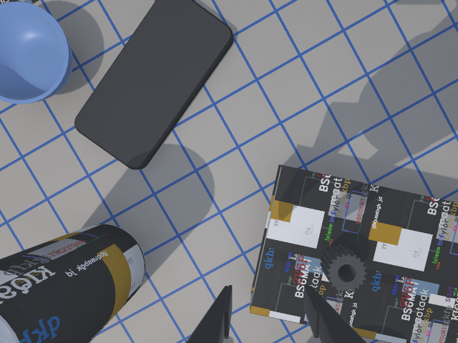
1. What's the as-the-crow-flies distance from the bowl located at (20,53) to the book located at (397,249)? Round it. Spell it out.
thirty-five centimetres
2. Tell me if the gear located at (345,273) is farther away than the can located at (49,290). True or false?
true
3. Camera distance of the book located at (397,249)? Round it. Spell it out.
sixteen centimetres
